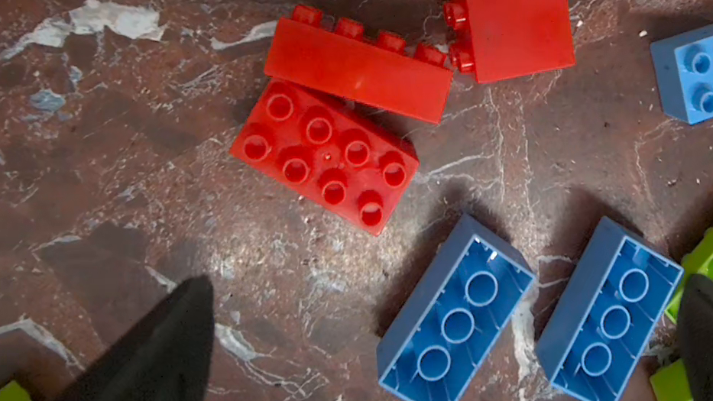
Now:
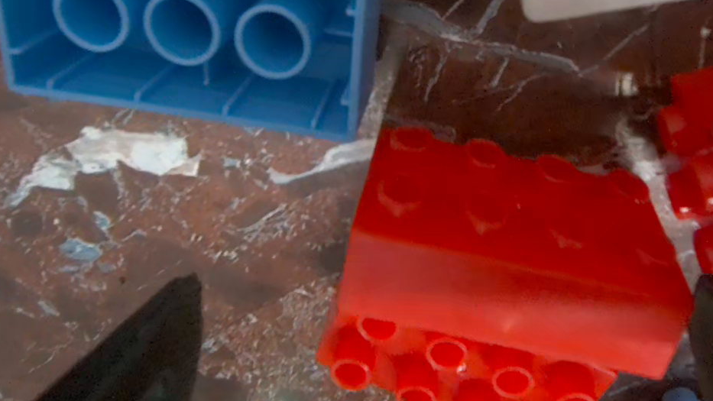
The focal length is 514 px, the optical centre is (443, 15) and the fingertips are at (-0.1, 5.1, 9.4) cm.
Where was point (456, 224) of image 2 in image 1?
[335, 28]
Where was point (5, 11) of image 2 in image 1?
out of view
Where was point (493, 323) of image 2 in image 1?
[351, 83]
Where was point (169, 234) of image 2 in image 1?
[125, 88]
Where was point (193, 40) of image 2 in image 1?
out of view
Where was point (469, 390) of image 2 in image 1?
[329, 163]
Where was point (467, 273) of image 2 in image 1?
[340, 50]
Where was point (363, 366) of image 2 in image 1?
[265, 142]
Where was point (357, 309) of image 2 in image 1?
[272, 73]
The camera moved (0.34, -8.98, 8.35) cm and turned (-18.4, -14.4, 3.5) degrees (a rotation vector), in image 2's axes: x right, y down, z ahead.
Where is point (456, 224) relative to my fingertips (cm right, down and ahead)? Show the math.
In image 1: (335, 28)
Lens distortion: small
Without the rotation = (335, 28) rotated by (18.4, 14.4, -3.5) degrees = (461, -138)
Shift in y = -138 − 224 = -362 px
Pixels from centre = -138 − 15 = -153 px
Depth = (focal length × move down − pixels from centre × move ahead) ÷ shift = (514 × (-8.98) − (-153) × 8.35) ÷ (-362) = (-4615.72 − (-1277.55)) ÷ (-362) = -3338.17 ÷ (-362) = 9.2 cm
Right of the camera ≈ 0.2 cm
Down from the camera ≈ 3.5 cm
Offset = (right, down, depth) − fingertips = (0.2, 3.5, 9.2) − (-0.1, 5.1, 9.4) = (0.3, -1.6, -0.2) cm
Between the fingers? maybe
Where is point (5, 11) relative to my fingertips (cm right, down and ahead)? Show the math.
In image 1: out of view, so can't triangulate
Depth by eye ≈ 8.9 cm
Right of the camera = (x − centre x) × depth ÷ focal length = (5 − 443) × 8.9 ÷ 514 = -7.6 cm
Down from the camera = (y − centre y) × depth ÷ focal length = (11 − 15) × 8.9 ÷ 514 = -0.1 cm
Offset = (right, down, depth) − fingertips = (-7.6, -0.1, 8.9) − (-0.1, 5.1, 9.4) = (-7.5, -5.2, -0.5) cm
Between the fingers? no
